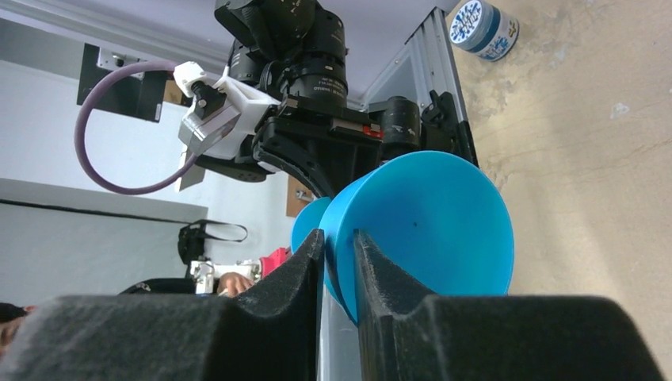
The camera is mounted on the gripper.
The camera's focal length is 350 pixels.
Which sits closer to the camera, the surface at x=103, y=75 or the surface at x=405, y=355, in this frame?
=> The surface at x=405, y=355
The surface at x=330, y=78 is how far from the surface at x=633, y=260? [meters]
=> Approximately 0.325 metres
I need the actual distance from the surface at x=257, y=274 to the surface at x=417, y=38, not the on-screen one. [meters]
=> Approximately 0.847 metres
Less than 0.7 metres between the lens and the surface at x=591, y=70?
=> Yes
Based on this photo, what's the distance between the surface at x=103, y=75 and the surface at x=591, y=70? [meters]
=> Approximately 1.192 metres
